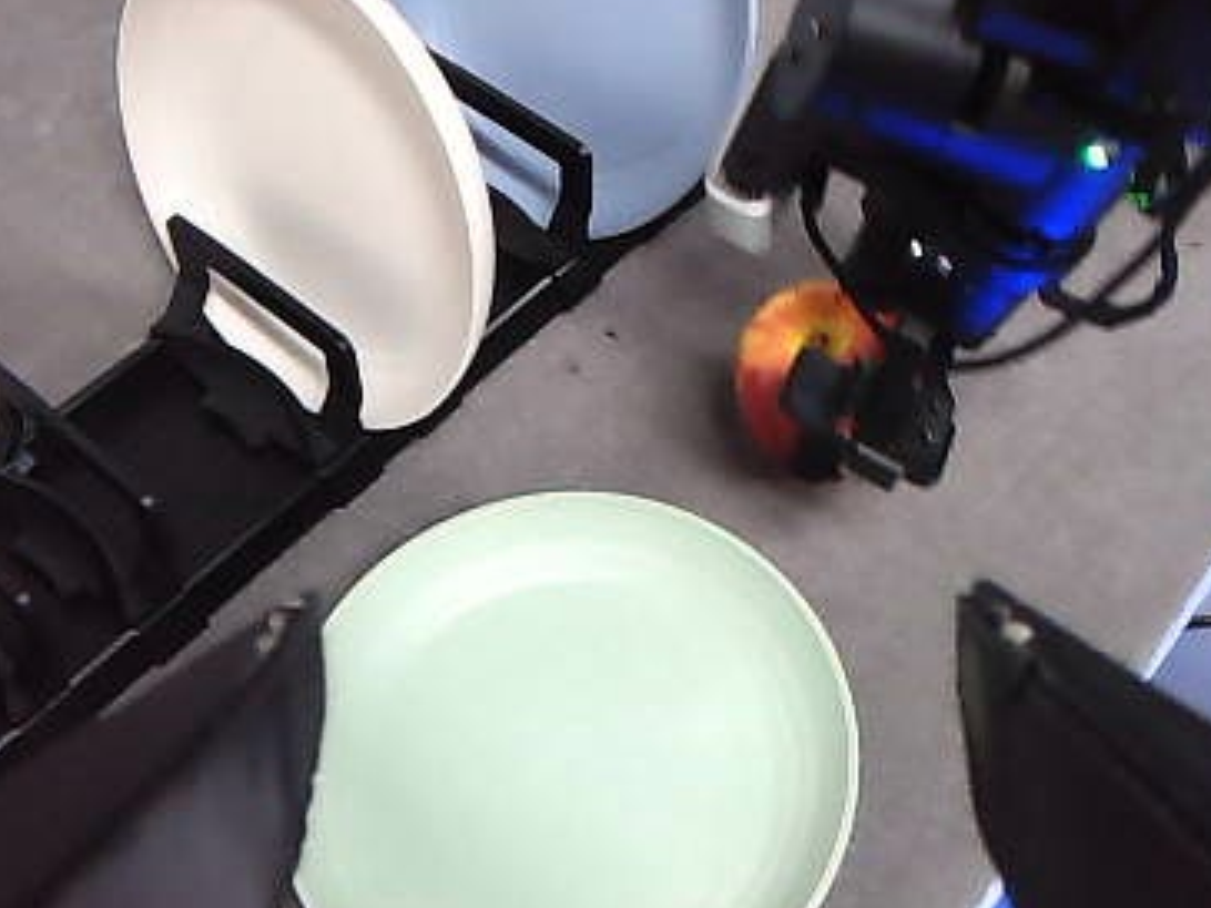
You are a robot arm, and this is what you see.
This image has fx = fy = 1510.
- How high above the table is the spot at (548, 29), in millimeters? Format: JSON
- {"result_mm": 75}
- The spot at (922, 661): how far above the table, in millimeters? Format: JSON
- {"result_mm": 0}
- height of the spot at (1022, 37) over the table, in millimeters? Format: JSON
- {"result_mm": 240}
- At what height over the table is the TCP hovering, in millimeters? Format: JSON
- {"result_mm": 406}
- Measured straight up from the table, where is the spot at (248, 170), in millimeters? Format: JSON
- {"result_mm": 80}
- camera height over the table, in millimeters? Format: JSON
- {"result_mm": 528}
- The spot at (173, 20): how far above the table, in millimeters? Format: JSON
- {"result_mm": 137}
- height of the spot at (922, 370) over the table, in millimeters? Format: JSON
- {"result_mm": 91}
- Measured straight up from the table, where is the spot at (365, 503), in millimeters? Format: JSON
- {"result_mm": 0}
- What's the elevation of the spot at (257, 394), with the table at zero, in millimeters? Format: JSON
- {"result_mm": 19}
